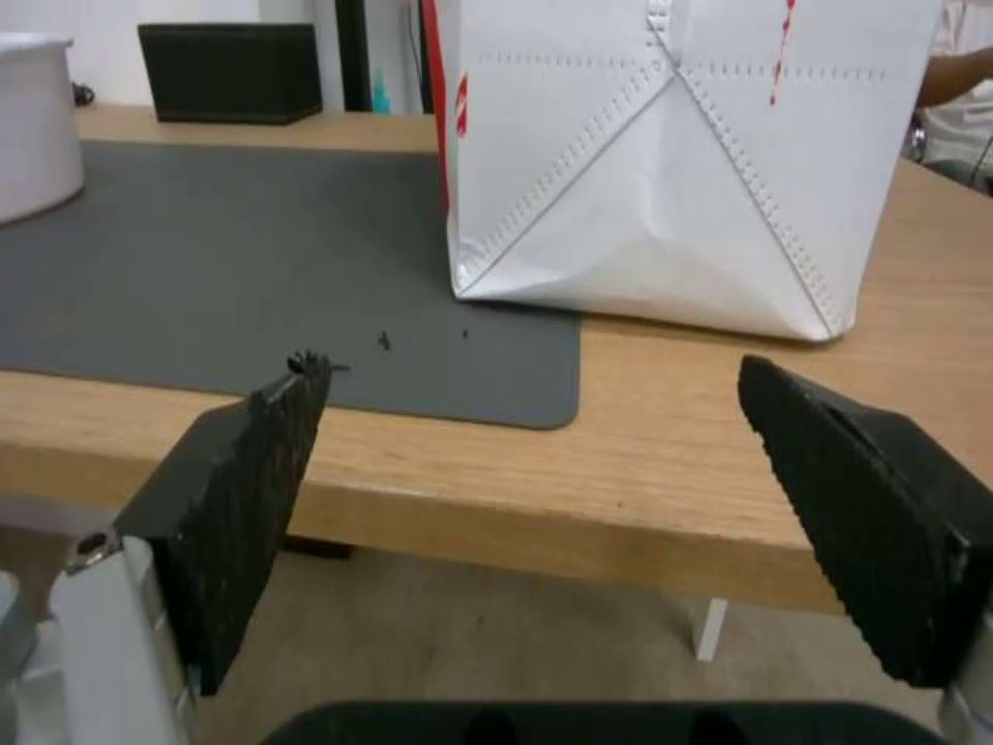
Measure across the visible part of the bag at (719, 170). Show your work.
True size ≈ 21.9 cm
Edges: (443, 170), (893, 170)
Apparent size = 893 - 443 = 450 px
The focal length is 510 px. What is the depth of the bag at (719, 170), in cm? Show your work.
Depth = focal length × true size / apparent size = 510 × 21.9 / 450 = 24.8 cm
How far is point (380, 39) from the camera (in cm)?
104.1
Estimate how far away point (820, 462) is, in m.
0.097
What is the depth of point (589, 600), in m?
1.206
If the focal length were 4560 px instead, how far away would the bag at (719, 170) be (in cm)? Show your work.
Depth = focal length × true size / apparent size = 4560 × 21.9 / 450 = 221.9 cm
